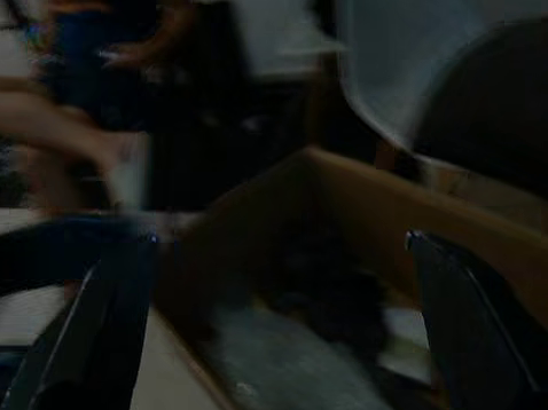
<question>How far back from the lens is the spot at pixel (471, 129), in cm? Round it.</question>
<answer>The depth is 56 centimetres.</answer>
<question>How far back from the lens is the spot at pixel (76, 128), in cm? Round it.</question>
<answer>The depth is 103 centimetres.</answer>
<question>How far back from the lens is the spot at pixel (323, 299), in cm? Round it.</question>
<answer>The depth is 62 centimetres.</answer>
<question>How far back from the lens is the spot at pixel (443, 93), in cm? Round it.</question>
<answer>The depth is 58 centimetres.</answer>
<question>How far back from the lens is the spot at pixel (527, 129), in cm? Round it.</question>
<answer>The depth is 50 centimetres.</answer>
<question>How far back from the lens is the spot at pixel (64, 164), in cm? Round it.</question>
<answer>The depth is 112 centimetres.</answer>
